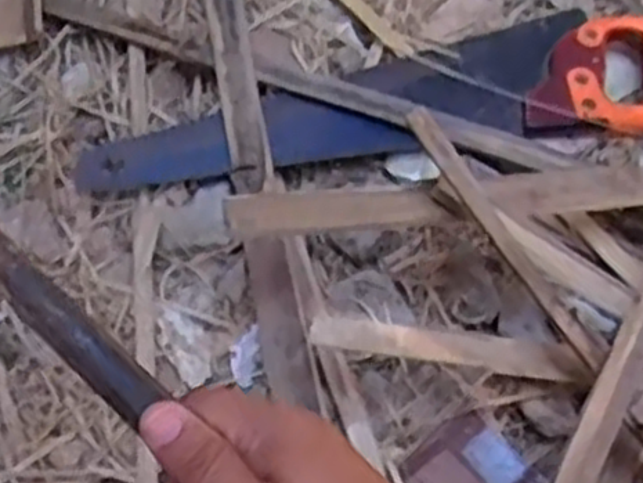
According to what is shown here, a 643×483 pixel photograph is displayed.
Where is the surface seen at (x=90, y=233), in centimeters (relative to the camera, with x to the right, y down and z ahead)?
(-17.8, -0.7, 76.8)

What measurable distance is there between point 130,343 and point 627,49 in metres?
0.48

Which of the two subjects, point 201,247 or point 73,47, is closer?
point 201,247

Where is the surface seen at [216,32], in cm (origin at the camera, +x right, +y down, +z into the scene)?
(-8.5, -17.0, 80.4)

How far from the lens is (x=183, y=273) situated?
2.478ft

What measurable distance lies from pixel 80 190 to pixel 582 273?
15.09 inches

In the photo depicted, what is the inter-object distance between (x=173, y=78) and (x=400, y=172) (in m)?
0.21

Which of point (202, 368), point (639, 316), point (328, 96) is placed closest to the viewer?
point (639, 316)

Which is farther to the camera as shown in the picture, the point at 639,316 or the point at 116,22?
the point at 116,22

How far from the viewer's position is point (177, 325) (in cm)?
73.2

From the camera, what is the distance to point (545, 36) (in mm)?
848

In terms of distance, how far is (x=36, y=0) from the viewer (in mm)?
834

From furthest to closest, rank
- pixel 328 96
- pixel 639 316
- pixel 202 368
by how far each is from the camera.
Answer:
pixel 328 96 → pixel 202 368 → pixel 639 316

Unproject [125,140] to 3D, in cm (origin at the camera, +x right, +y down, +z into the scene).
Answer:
(-15.4, -7.9, 78.0)

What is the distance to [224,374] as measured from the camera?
2.320 feet

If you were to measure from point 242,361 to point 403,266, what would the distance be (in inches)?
5.76

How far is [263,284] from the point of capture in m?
0.72

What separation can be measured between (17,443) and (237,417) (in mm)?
329

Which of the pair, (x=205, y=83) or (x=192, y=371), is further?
(x=205, y=83)

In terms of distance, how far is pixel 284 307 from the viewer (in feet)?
2.33

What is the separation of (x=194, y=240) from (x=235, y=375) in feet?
0.40

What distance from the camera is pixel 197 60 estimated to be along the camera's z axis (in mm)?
805

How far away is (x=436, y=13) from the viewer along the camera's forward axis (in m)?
0.88
